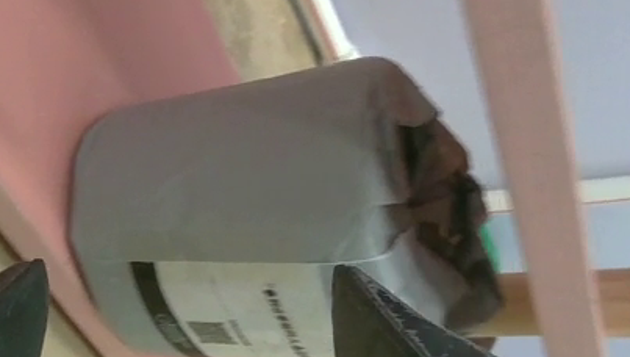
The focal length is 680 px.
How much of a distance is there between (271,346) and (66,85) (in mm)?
122

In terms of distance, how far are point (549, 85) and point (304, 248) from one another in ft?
0.276

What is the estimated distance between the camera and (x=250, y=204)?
0.674ft

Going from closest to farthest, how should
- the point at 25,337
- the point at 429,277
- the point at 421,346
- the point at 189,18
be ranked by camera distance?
1. the point at 421,346
2. the point at 25,337
3. the point at 429,277
4. the point at 189,18

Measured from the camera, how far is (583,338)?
7.67 inches

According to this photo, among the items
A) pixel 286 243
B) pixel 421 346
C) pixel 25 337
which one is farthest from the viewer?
pixel 286 243

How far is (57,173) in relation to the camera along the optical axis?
0.768 feet

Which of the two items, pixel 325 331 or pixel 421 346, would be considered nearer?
pixel 421 346

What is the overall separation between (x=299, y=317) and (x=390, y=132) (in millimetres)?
65

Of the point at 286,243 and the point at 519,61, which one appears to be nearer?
the point at 519,61

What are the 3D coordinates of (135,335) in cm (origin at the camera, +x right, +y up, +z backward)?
(-6.7, -5.8, -24.5)

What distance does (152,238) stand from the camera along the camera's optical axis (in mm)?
218

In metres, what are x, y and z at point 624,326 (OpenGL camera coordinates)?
(0.128, -0.062, -0.305)

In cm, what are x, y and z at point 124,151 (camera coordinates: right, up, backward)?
(-6.8, 1.0, -23.3)

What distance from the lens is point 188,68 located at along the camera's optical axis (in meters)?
0.329

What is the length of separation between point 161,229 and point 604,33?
47.5 centimetres

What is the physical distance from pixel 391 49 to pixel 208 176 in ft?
1.412

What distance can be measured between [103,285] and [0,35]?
9.4cm

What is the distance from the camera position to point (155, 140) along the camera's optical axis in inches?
9.05

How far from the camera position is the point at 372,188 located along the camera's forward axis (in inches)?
7.63

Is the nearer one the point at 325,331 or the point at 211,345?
the point at 325,331

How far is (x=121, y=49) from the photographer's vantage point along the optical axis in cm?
27.8

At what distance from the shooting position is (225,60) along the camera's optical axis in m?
0.367
